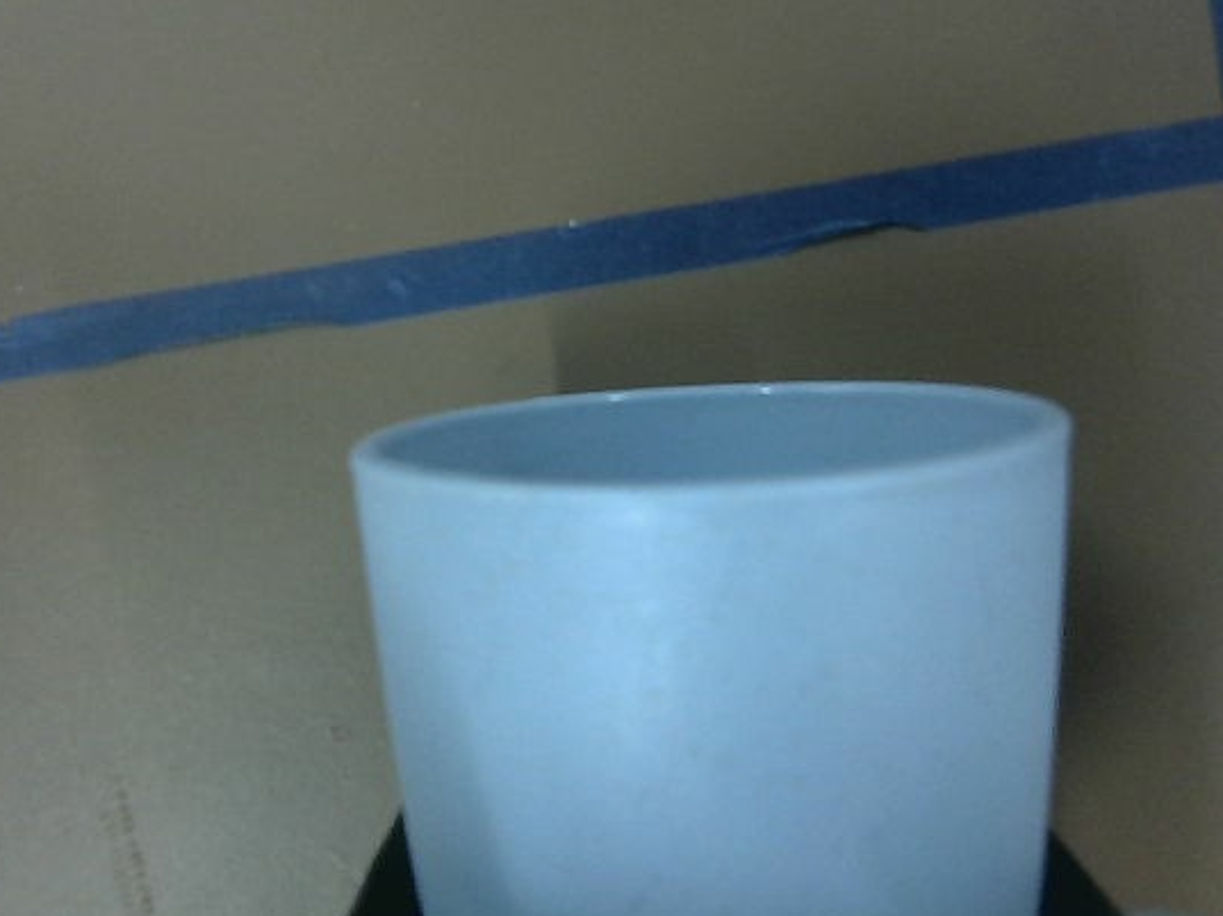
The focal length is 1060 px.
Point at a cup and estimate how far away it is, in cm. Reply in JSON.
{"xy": [723, 636], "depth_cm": 8.9}
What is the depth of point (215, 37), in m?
0.162
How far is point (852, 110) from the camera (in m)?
0.163
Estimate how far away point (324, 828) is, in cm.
17.0
